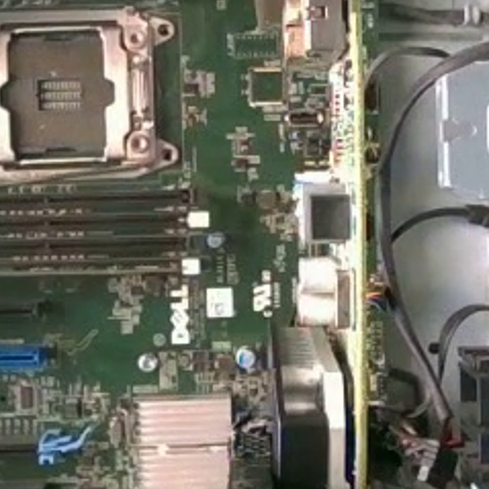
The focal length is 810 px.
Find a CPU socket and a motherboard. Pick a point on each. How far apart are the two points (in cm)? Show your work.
CPU socket: pixel (60, 91), depth ≈ 35.7 cm
Motherboard: pixel (27, 168), depth ≈ 35.6 cm
Offset across the image ≈ 3.7 cm
Depth offset = 35.7 - 35.6 = 0.1 cm
Distance = sqrt(offset across the image^2 + depth offset^2) = sqrt(3.7^2 + 0.1^2) = 3.7 cm
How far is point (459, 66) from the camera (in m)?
0.29
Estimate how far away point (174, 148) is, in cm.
36.0
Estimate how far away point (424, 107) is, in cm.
37.2
